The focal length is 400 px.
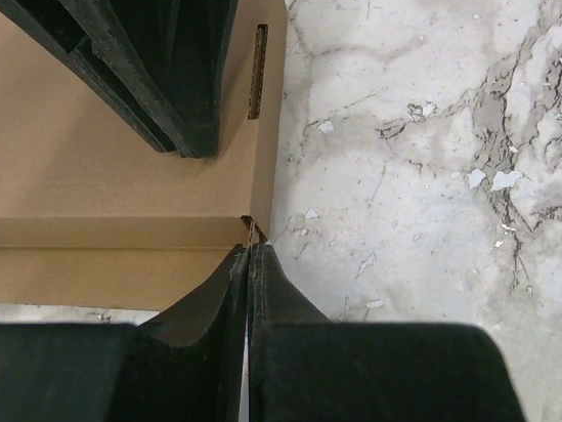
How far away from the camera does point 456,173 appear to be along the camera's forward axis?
168 millimetres

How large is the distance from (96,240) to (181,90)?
0.080m

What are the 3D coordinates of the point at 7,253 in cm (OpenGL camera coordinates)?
(-12.7, -2.0, -18.2)

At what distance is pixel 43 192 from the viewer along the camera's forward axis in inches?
6.27

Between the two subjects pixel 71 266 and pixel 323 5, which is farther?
pixel 323 5

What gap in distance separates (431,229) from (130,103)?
4.81 inches

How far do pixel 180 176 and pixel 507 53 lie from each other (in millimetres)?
158

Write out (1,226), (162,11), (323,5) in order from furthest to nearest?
(323,5) → (1,226) → (162,11)

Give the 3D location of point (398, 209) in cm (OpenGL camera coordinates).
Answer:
(4.9, 0.1, -16.7)

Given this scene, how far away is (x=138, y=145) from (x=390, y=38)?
0.133 m

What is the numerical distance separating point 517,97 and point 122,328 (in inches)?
7.62

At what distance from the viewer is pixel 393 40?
198 millimetres

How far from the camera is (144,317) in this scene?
6.53 inches

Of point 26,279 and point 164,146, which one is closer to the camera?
point 164,146

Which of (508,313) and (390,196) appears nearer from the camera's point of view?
(508,313)

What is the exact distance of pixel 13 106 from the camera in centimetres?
18.1

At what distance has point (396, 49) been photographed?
0.196 metres

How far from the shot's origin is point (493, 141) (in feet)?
0.559

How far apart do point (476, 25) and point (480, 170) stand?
79 millimetres

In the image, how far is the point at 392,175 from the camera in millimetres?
173

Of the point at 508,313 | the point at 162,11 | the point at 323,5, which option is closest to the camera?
the point at 162,11

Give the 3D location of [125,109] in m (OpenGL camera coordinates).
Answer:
(-0.052, 0.034, -0.131)

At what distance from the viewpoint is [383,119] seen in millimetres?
183
